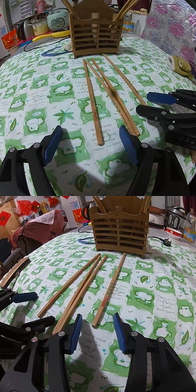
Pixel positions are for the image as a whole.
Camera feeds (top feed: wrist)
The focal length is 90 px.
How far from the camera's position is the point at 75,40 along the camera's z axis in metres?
0.206

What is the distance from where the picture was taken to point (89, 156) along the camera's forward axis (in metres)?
0.095

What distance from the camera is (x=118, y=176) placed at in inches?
3.10

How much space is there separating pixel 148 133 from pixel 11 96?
0.278 metres

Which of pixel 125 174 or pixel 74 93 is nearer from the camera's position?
pixel 125 174

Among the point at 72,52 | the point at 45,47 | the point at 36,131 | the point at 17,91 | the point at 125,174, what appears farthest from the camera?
the point at 45,47

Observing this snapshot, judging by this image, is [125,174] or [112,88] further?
[112,88]

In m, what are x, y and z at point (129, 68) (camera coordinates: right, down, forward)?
(0.082, -0.077, 0.225)

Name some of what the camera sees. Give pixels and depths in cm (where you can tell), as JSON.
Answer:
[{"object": "slatted wooden utensil holder", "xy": [97, 37], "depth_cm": 21.9}, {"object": "green-and-white tablecloth", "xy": [33, 84], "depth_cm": 16.6}, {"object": "stuffed toy", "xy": [180, 66]}]

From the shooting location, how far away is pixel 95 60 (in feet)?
0.778

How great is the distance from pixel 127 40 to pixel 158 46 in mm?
356

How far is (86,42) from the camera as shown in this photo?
226 mm

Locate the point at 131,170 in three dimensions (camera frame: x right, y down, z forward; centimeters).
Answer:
(4.4, 8.9, 8.4)

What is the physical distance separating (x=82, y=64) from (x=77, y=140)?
0.181 meters

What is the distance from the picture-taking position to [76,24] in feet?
0.567

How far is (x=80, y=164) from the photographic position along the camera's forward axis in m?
0.088

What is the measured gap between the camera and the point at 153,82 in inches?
7.74

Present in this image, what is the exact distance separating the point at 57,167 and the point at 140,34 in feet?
3.319
